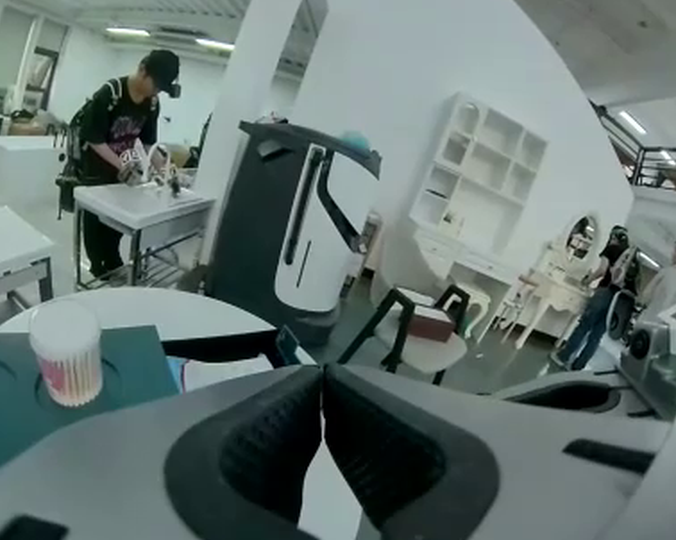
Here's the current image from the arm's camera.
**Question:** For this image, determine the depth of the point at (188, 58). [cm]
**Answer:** 407.2 cm

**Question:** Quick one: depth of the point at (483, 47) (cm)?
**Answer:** 193.7 cm

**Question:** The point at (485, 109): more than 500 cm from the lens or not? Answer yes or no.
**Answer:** no

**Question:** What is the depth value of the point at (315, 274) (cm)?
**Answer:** 132.8 cm

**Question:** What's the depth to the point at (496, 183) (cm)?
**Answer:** 231.1 cm

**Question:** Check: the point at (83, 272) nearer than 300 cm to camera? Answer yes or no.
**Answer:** yes

